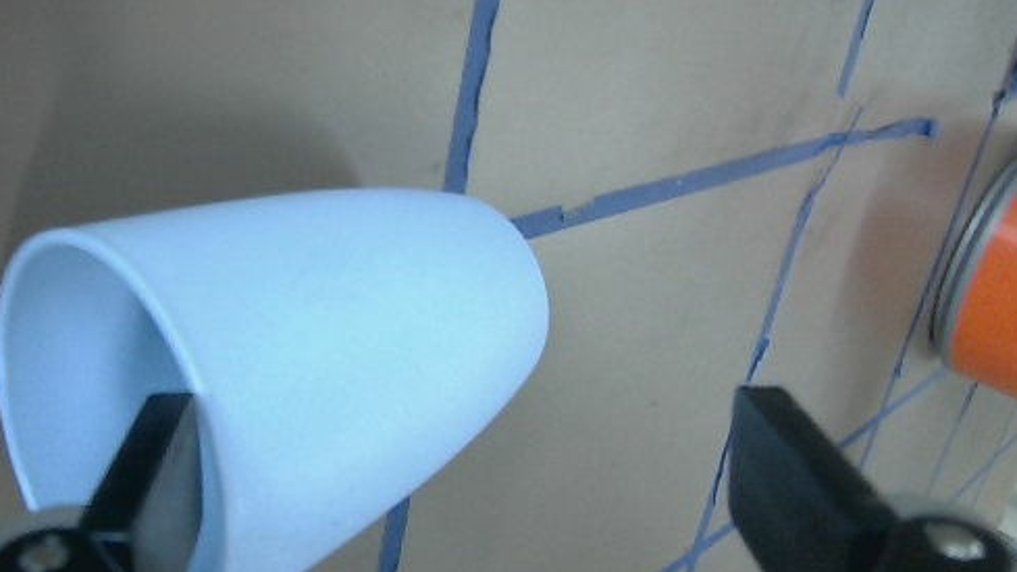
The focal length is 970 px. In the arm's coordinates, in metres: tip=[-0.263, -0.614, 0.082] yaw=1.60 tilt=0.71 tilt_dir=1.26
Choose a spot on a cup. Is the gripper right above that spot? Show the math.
Cup: at (348, 335)
Going straight down, the gripper lands at: (386, 356)
Gap right in the picture: about -0.006 m
Gap up in the picture: about 0.005 m
Picture right, in the arm's axes = (cos(yaw), sin(yaw)) = (cos(1.60), sin(1.60)) = (-0.029, 1.000)
Picture up, in the arm's axes = (-sin(yaw), cos(yaw)) = (-1.000, -0.029)
Move = gap right * picture right + gap up * picture up = -0.006 * (-0.029, 1.000) + 0.005 * (-1.000, -0.029) = (-0.005, -0.006) m
Target = tip + move = (-0.263, -0.614) + (-0.005, -0.006) = (-0.268, -0.620) m
Distance to move = sqrt((-0.005)^2 + (-0.006)^2) = 0.008 m
Lined up (within 0.02 m)? 0.008 < 0.02, so yes
